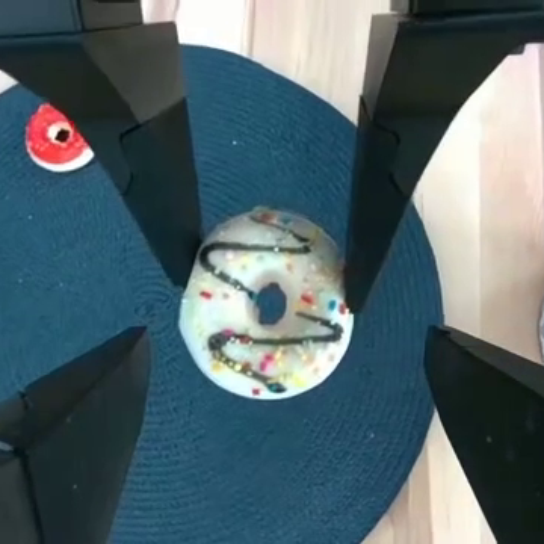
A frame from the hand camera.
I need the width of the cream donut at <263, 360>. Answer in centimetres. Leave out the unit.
4.4
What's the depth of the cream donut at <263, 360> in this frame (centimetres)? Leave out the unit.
12.4
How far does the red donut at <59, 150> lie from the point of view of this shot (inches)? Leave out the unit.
12.9
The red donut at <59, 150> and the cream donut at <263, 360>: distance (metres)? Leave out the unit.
0.262
